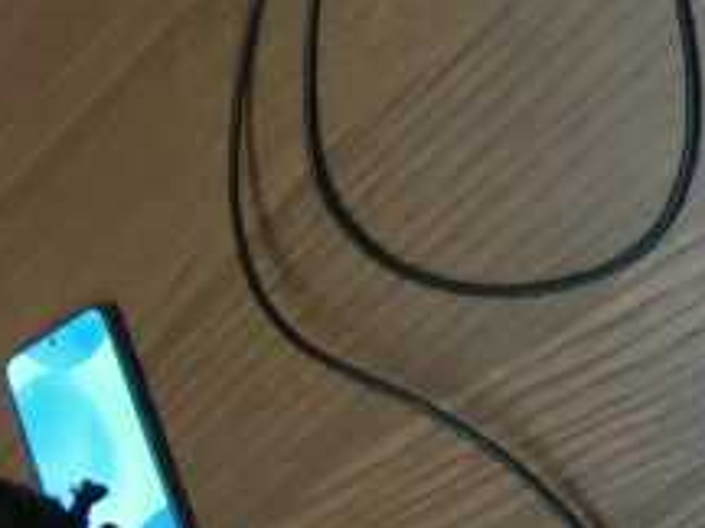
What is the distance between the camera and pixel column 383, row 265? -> Somewhere near 46.0 centimeters.
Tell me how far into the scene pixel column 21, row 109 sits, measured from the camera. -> Looks like 58.5 centimeters.
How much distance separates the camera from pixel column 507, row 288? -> 42.3 centimeters or so.
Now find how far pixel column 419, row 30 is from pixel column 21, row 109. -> Just about 23.7 centimeters.
